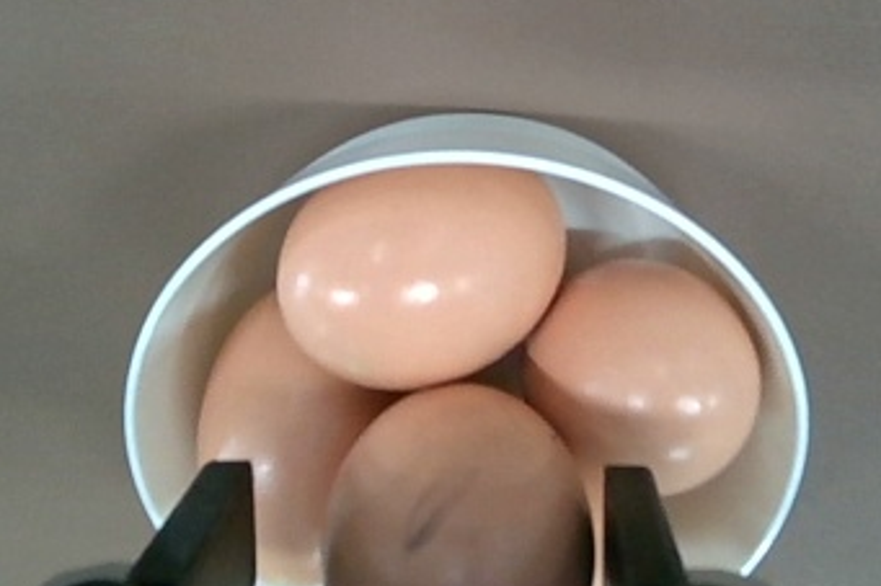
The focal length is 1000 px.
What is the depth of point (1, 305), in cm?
21.5
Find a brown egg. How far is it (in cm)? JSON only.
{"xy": [456, 520], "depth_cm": 13.8}
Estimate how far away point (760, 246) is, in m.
0.206
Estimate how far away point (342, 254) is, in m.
0.161
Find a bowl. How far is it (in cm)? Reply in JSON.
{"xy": [727, 522], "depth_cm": 18.1}
